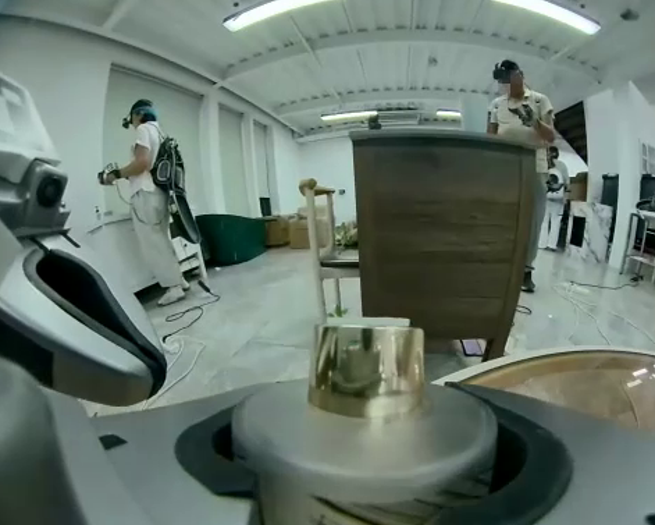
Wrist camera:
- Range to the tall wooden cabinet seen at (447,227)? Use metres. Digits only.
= 0.449
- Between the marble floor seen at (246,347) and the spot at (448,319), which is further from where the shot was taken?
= marble floor seen at (246,347)
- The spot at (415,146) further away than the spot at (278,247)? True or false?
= false
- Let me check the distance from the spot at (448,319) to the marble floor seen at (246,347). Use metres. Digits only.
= 0.927
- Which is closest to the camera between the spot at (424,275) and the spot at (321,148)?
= spot at (424,275)
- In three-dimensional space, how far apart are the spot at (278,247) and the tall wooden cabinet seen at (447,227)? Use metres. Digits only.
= 3.577
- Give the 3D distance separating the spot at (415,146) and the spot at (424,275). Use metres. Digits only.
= 0.310
